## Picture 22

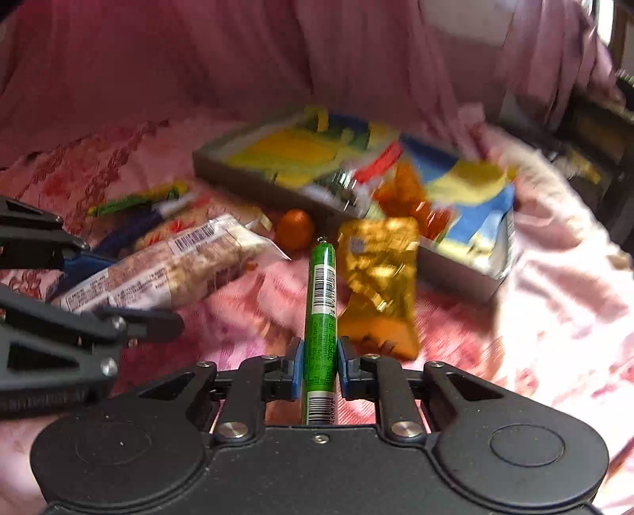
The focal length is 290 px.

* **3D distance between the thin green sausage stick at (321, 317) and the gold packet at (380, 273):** 9.1cm
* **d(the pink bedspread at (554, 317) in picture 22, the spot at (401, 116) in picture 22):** 49.3cm
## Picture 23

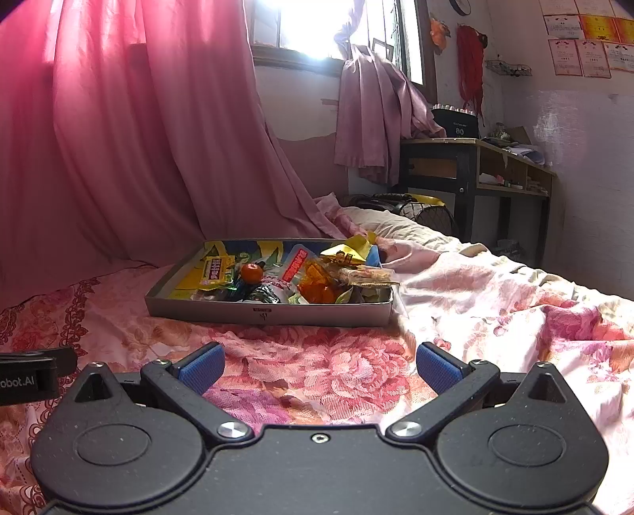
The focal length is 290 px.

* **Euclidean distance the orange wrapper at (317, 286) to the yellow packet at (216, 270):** 15.9cm
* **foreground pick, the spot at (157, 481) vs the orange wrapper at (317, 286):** the spot at (157, 481)
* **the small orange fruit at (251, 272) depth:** 43.7cm
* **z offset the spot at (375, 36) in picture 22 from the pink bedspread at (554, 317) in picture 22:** 24.0cm
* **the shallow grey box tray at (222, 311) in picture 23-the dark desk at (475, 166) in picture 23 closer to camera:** the shallow grey box tray
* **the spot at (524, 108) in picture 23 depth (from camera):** 136.2cm
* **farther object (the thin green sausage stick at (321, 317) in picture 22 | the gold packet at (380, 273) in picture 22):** the gold packet
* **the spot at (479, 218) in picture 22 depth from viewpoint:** 31.0cm
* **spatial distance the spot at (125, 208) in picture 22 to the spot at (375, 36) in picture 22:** 58.6cm
